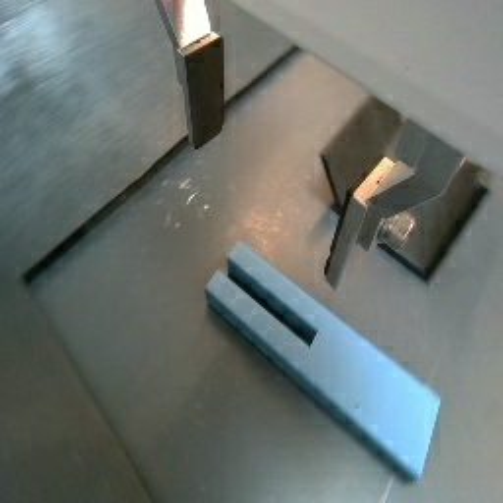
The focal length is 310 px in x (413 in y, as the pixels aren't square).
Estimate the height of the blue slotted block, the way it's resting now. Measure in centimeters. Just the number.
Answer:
1.6
